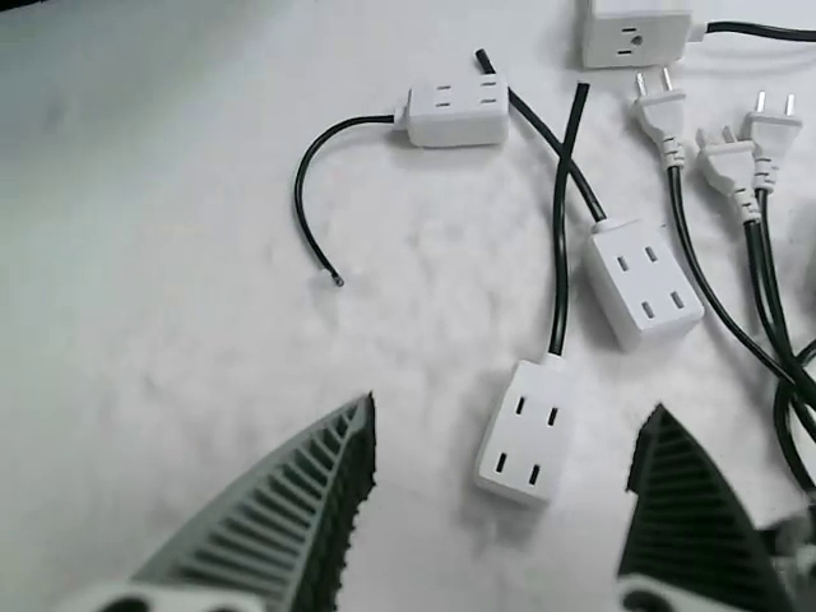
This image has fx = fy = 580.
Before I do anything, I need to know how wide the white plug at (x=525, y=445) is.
Roughly 1.0 in.
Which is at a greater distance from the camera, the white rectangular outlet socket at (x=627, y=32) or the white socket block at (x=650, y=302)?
The white rectangular outlet socket.
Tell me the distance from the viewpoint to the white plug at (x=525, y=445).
Roughly 7.5 in.
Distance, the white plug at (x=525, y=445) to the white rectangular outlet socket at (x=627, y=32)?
Roughly 7.0 in.
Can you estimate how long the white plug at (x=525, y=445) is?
Roughly 2.0 in.
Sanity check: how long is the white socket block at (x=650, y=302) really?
Roughly 1.9 in.
